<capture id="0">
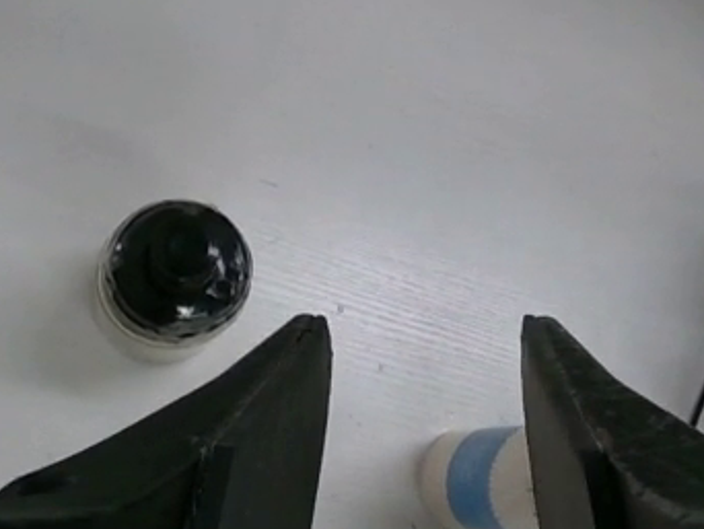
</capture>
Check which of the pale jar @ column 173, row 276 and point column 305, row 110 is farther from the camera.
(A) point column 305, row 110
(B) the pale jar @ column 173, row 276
A
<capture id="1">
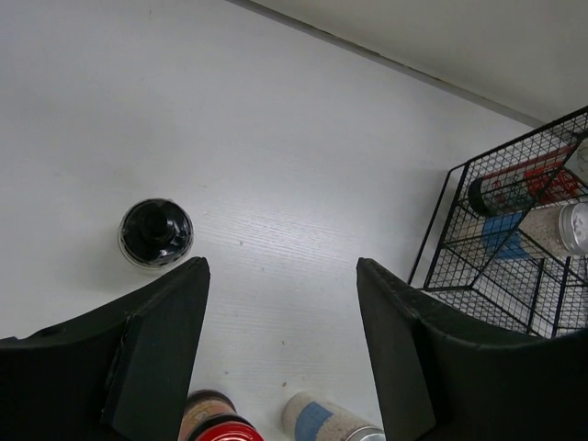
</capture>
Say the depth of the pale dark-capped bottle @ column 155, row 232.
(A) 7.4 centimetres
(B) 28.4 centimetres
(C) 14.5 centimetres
B
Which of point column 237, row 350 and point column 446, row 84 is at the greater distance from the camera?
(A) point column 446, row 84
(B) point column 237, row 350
A
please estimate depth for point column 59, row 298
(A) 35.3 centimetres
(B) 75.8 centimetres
A
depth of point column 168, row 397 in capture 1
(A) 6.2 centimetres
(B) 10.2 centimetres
B
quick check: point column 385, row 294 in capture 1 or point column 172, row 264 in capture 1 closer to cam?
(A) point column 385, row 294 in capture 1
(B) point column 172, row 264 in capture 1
A
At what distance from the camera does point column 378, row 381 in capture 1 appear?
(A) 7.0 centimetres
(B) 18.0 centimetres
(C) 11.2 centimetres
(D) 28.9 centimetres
C
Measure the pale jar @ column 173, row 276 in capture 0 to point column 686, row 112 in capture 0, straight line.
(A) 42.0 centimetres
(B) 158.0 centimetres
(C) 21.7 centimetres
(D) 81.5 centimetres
A
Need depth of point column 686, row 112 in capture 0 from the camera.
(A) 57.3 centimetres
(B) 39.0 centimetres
A
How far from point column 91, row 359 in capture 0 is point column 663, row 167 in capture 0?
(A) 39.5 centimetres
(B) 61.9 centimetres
A
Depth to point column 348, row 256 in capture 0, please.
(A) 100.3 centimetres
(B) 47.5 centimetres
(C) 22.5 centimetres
B
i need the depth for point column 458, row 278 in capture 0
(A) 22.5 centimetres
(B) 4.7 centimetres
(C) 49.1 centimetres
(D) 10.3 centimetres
C
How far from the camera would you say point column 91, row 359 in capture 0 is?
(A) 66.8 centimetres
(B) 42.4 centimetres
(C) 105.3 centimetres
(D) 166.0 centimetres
B
